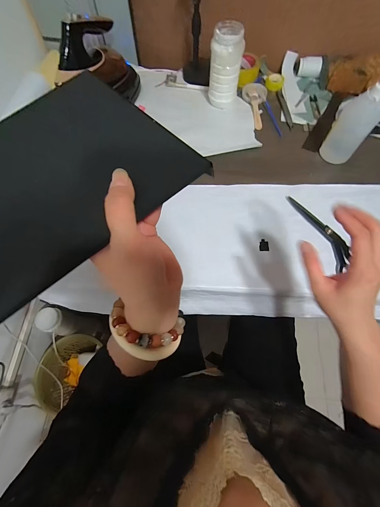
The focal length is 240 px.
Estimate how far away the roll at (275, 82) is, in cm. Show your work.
Endpoints: (274, 73), (274, 92)
Physical size ≈ 5.8 cm
Size in the image = 92 − 73 = 19 px
Depth = focal length × physical size ÷ size in the image = 240 × 5.8 ÷ 19 = 73.3 cm
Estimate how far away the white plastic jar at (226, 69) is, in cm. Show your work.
Endpoints: (229, 20), (224, 108)
Physical size ≈ 22.9 cm
Size in the image = √((229 − 224)² + (108 − 20)²) = 88 px
Depth = focal length × physical size ÷ size in the image = 240 × 22.9 ÷ 88 = 62.5 cm
